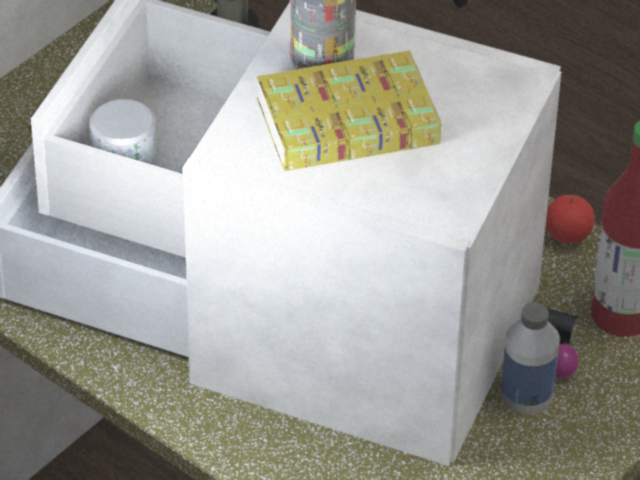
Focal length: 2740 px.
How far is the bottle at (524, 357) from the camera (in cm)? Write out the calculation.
Actual span ≈ 5.9 cm
Opposite edges: (504, 355), (556, 361)
Span in pixels = sqrt((556 - 504)^2 + (361 - 355)^2) = 52 px
Distance = focal length * actual span / span in pixels = 2740 * 5.9 / 52 = 310.9 cm
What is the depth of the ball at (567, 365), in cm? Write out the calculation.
Actual span ≈ 3.6 cm
Opposite edges: (566, 377), (569, 346)
Span in pixels = sqrt((569 - 566)^2 + (377 - 346)^2) = 31 px
Distance = focal length * actual span / span in pixels = 2740 * 3.6 / 31 = 318.2 cm
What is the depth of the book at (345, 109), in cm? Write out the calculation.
Actual span ≈ 17.8 cm
Opposite edges: (266, 124), (429, 95)
Span in pixels = sqrt((429 - 266)^2 + (124 - 95)^2) = 166 px
Distance = focal length * actual span / span in pixels = 2740 * 17.8 / 166 = 293.8 cm
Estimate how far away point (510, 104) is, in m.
2.992
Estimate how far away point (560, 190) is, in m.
4.527
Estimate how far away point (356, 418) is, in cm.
308.8
